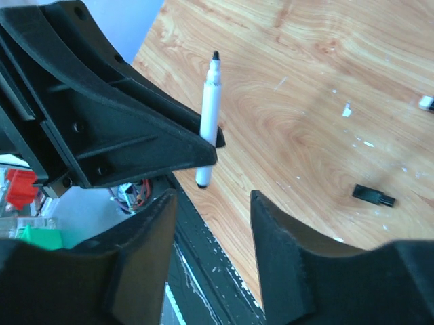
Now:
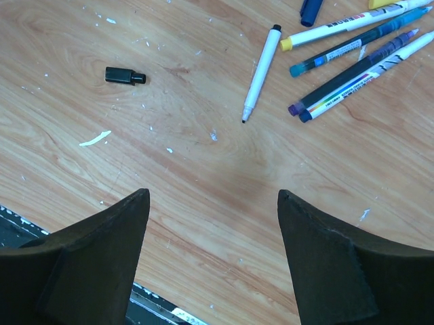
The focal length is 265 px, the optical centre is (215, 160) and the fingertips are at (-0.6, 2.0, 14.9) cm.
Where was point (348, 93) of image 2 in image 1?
out of view
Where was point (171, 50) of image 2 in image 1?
[432, 180]
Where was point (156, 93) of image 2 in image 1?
[404, 219]
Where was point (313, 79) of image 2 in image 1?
out of view
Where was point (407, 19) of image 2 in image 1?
out of view
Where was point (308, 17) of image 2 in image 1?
out of view
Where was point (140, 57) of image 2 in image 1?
[392, 181]
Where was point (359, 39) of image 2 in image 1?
out of view
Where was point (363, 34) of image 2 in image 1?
out of view
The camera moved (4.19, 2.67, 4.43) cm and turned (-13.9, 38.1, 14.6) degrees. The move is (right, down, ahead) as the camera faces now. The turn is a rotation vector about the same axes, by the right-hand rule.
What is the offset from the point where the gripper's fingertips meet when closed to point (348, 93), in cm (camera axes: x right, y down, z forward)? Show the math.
In image 1: out of view, so can't triangulate
Depth ≈ 22.0 cm
Right of the camera ≈ 11.2 cm
Down from the camera ≈ -5.7 cm
Offset = (right, down, depth) - fingertips = (11.2, -5.7, 22.0) - (-0.6, 2.0, 14.9) = (11.8, -7.7, 7.1) cm
If I closed now, would that point be between the fingertips? no
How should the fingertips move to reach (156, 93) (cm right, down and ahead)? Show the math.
In image 1: (404, 219)
Lens distortion: small
Without the rotation = (404, 219) rotated by (13.9, -38.1, -14.6) degrees = (203, 128)
Parallax in x = 203 - 156 = 47 px
Pixels from centre = 203 - 215 = -12 px
Depth = (focal length · move right - pixels from centre · move ahead) / parallax = (265 · 4.19 - (-12) · 4.43) / 47 = (1110.35 - (-53.16)) / 47 = 1163.51 / 47 = 24.8 cm
Right of the camera = (x - centre x) · depth / focal length = (156 - 215) · 24.8 / 265 = -5.5 cm
Down from the camera = (y - centre y) · depth / focal length = (93 - 160) · 24.8 / 265 = -6.3 cm
Offset = (right, down, depth) - fingertips = (-5.5, -6.3, 24.8) - (-0.6, 2.0, 14.9) = (-4.9, -8.3, 9.9) cm
If I closed now, would that point be between the fingertips? no
